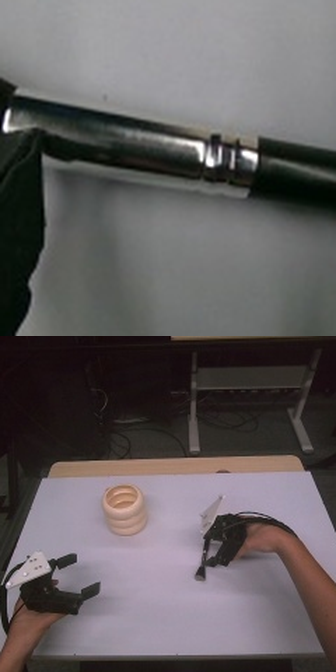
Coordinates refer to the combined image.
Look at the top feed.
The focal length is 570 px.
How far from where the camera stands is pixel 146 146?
0.093 metres

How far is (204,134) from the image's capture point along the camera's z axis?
0.309 ft

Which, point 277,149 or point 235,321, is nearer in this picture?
point 277,149

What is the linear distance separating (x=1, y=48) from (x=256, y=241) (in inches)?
2.60

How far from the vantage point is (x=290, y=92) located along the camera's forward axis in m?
0.120

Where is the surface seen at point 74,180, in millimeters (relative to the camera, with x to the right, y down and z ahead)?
(-17, 2, 102)

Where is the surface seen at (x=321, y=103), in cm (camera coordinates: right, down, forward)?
(3.3, -1.4, 12.0)

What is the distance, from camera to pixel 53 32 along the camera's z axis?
117mm

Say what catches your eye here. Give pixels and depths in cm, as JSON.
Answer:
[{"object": "brush", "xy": [141, 144], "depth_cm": 9.3}]

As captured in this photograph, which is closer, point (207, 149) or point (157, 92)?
point (207, 149)

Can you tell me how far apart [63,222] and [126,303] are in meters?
0.020

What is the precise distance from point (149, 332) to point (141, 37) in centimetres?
6.0

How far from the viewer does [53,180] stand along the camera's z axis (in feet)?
0.332

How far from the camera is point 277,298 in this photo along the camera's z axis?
0.381ft

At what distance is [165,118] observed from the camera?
10.9cm

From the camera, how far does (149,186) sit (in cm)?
11.4
